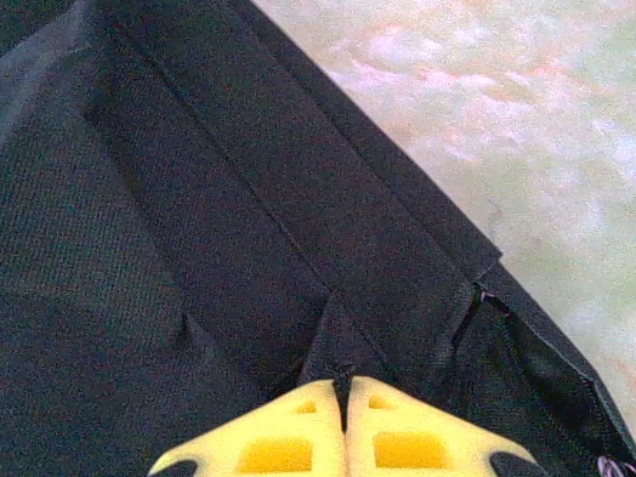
<question>What's the depth of the surface at (160, 181) in this frame?
A) 21.9 inches
B) 14.1 inches
C) 5.8 inches
D) 9.0 inches</question>
<answer>D) 9.0 inches</answer>
<question>What is the distance between the camera and the surface at (607, 81)?
A) 9.8 inches
B) 101.3 inches
C) 21.3 inches
D) 46.5 inches</question>
<answer>A) 9.8 inches</answer>
<question>In this picture, how far from the camera is the surface at (357, 81)?
A) 2.2 inches
B) 23.0 inches
C) 4.8 inches
D) 10.5 inches</question>
<answer>D) 10.5 inches</answer>
<question>Check which of the surface at (230, 397) and the surface at (215, 20) is farther from the camera.
A) the surface at (215, 20)
B) the surface at (230, 397)</question>
<answer>A) the surface at (215, 20)</answer>
<question>How far does the camera sit from the surface at (419, 270)?
A) 5.2 inches
B) 8.0 inches</question>
<answer>B) 8.0 inches</answer>
<question>Now find how far the surface at (607, 81) is from the surface at (160, 181).
A) 5.3 inches
B) 2.9 inches
C) 9.5 inches</question>
<answer>C) 9.5 inches</answer>
